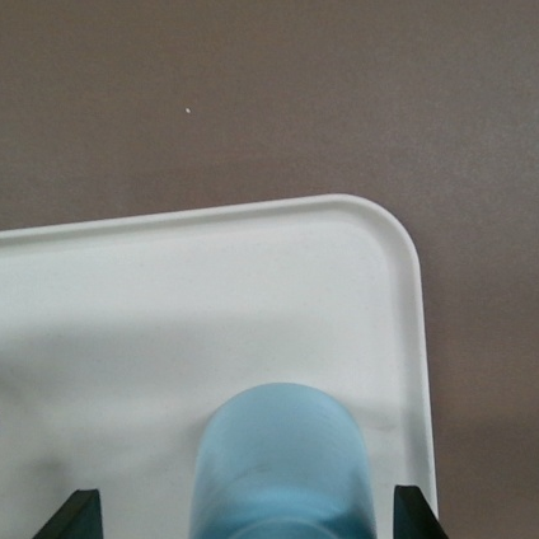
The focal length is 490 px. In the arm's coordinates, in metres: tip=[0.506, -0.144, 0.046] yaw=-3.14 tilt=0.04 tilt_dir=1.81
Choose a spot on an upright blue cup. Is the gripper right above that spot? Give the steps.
Upright blue cup: at (284, 502)
Spot straight below the gripper: (250, 496)
Gap right in the picture ≈ 0.011 m
Gap up in the picture ≈ 0.015 m
Picture right, in the arm's axes = (cos(yaw), sin(yaw)) = (cos(-3.14), sin(-3.14)) = (-1.000, -0.002)
Picture up, in the arm's axes = (-sin(yaw), cos(yaw)) = (0.002, -1.000)
Move = gap right × picture right + gap up × picture up = 0.011 × (-1.000, -0.002) + 0.015 × (0.002, -1.000) = (-0.011, -0.015) m
Target = tip + move = (0.506, -0.144) + (-0.011, -0.015) = (0.495, -0.159) m
Length of the move = √((-0.011)² + (-0.015)²) = 0.019 m
Lined up (within 0.02 m)? 0.019 < 0.02, so yes
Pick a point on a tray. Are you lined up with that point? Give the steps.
Tray: at (290, 267)
Spot straight below the gripper: (250, 496)
Gap right in the picture ≈ 0.016 m
Gap up in the picture ≈ 0.074 m
Picture right, in the arm's axes = (cos(yaw), sin(yaw)) = (cos(-3.14), sin(-3.14)) = (-1.000, -0.002)
Picture up, in the arm's axes = (-sin(yaw), cos(yaw)) = (0.002, -1.000)
Move = gap right × picture right + gap up × picture up = 0.016 × (-1.000, -0.002) + 0.074 × (0.002, -1.000) = (-0.016, -0.074) m
Target = tip + move = (0.506, -0.144) + (-0.016, -0.074) = (0.490, -0.218) m
Length of the move = √((-0.016)² + (-0.074)²) = 0.076 m
Lined up (within 0.02 m)? 0.076 ≥ 0.02, so no
